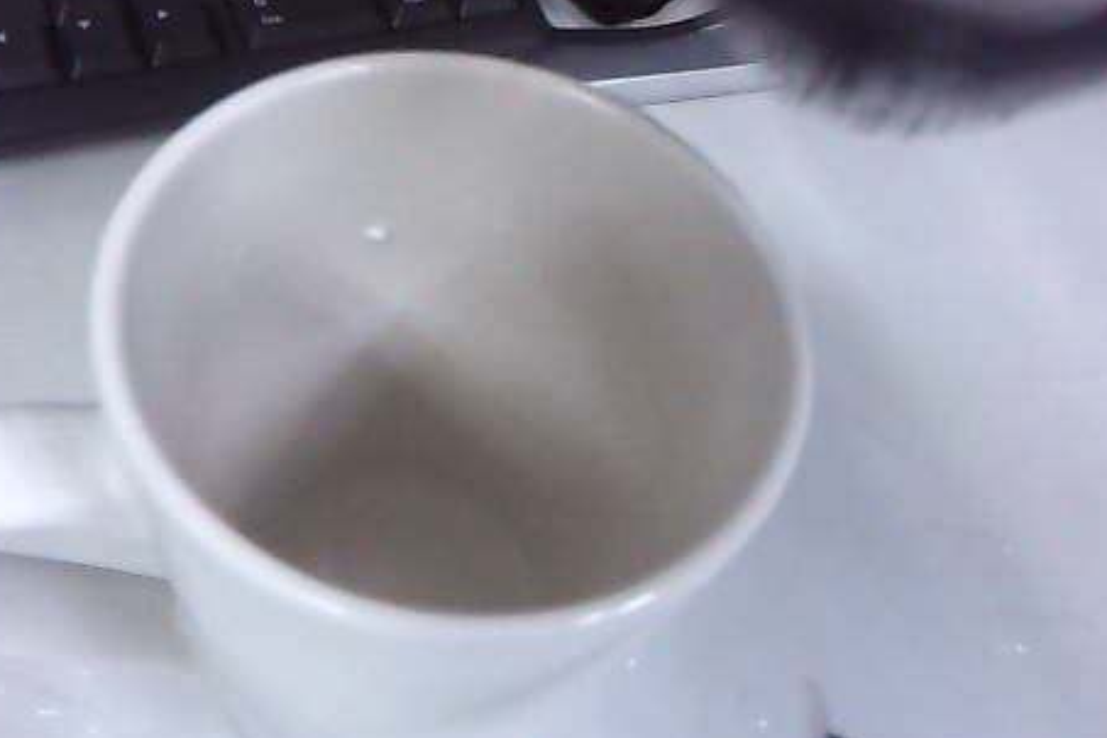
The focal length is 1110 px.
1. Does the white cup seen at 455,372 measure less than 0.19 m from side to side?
Yes.
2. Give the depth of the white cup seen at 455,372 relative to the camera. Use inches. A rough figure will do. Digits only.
8
